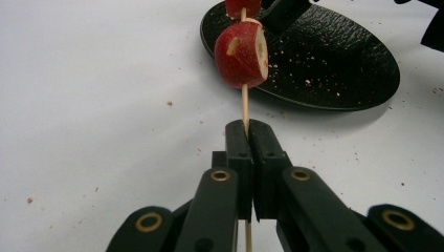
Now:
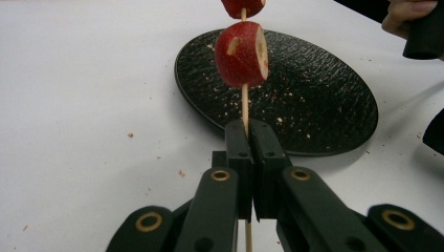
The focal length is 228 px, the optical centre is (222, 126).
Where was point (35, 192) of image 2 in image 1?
[94, 159]
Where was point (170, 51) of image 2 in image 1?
[187, 23]
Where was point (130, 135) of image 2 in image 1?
[169, 104]
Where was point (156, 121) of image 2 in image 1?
[190, 89]
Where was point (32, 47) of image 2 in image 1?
[50, 25]
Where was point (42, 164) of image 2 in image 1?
[93, 134]
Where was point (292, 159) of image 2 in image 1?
[323, 117]
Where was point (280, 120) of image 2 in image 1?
[308, 82]
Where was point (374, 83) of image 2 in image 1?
[387, 45]
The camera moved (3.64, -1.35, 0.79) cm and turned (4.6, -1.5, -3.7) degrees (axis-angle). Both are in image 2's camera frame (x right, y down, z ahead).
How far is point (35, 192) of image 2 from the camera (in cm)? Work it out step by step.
Same point in image 1: (94, 159)
Lens distortion: small
Without the rotation = (94, 159) rotated by (-4.6, 1.5, 3.7) degrees = (98, 169)
Disparity in x = 98 − 35 = 63 px
Pixels from centre = 98 − 222 = -124 px
Depth = (focal length × move right − pixels from centre × move ahead) / disparity = (228 × 3.64 − (-124) × 0.79) / 63 = (829.92 − (-97.96)) / 63 = 927.88 / 63 = 14.7 cm
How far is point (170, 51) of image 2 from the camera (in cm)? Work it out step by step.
Same point in image 1: (187, 23)
Lens distortion: small
Without the rotation = (187, 23) rotated by (-4.6, 1.5, 3.7) degrees = (200, 43)
Disparity in x = 200 − 170 = 30 px
Pixels from centre = 200 − 222 = -22 px
Depth = (focal length × move right − pixels from centre × move ahead) / disparity = (228 × 3.64 − (-22) × 0.79) / 30 = (829.92 − (-17.38)) / 30 = 847.3 / 30 = 28.2 cm
